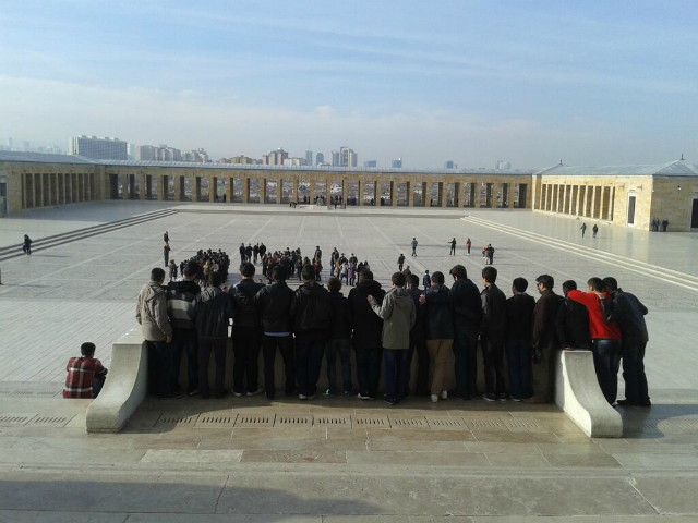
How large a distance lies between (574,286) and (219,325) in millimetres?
3513

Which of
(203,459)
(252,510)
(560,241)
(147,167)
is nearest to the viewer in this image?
(252,510)

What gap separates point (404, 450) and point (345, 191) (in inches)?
2187

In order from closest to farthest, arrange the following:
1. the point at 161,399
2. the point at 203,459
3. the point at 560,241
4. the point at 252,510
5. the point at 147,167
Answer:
the point at 252,510 < the point at 203,459 < the point at 161,399 < the point at 560,241 < the point at 147,167

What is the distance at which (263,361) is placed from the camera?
638 cm

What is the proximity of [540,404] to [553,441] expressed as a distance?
37.7 inches

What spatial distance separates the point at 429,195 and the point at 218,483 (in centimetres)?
5839

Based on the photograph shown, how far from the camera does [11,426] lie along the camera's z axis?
546 cm

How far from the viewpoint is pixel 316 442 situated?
5160 millimetres

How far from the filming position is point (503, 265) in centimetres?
2486

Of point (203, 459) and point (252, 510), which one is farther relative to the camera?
point (203, 459)

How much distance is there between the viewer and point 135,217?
134ft

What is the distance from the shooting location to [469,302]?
20.5ft

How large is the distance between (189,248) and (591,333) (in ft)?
77.5

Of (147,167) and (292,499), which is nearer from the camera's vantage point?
(292,499)

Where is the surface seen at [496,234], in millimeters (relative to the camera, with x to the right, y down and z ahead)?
(8727, -1578, 37938)

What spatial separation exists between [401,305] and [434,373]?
820 millimetres

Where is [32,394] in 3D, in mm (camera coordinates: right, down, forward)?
(-4080, 1721, 8273)

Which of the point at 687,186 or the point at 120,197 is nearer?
the point at 687,186

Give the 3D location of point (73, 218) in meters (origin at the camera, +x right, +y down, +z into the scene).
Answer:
(-16.37, -2.56, 38.19)

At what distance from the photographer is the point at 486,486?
4453 millimetres

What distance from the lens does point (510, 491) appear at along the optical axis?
438 cm

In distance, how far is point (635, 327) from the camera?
631 centimetres
